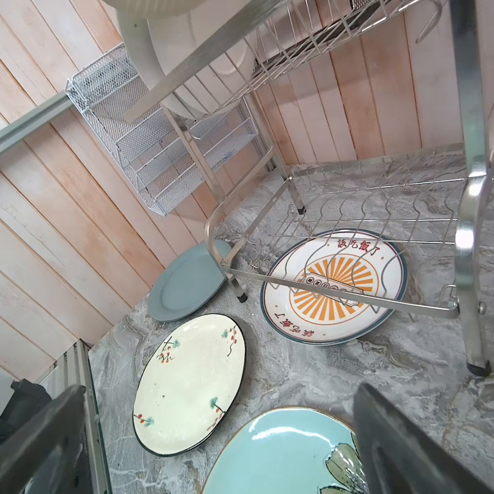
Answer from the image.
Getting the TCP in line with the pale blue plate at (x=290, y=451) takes 7.0cm to the right and 21.8cm down.
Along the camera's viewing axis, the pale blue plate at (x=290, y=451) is 28.4cm out.
